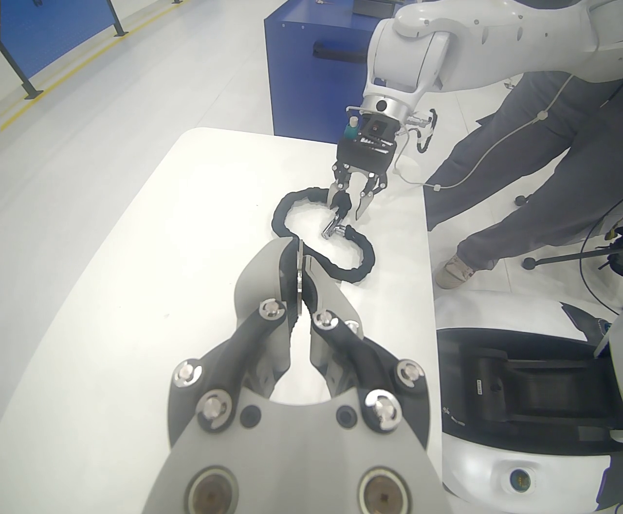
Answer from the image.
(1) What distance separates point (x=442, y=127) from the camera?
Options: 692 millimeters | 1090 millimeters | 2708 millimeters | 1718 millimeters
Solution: 1718 millimeters
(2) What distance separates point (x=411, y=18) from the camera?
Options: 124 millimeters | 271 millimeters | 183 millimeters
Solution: 271 millimeters
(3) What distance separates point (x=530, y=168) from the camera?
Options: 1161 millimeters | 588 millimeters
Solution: 588 millimeters
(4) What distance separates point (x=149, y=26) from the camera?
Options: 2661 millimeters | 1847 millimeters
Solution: 2661 millimeters
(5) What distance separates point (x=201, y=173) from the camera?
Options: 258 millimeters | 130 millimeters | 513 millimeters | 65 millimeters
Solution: 513 millimeters
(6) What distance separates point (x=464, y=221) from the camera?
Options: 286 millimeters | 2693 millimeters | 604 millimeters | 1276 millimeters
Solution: 1276 millimeters
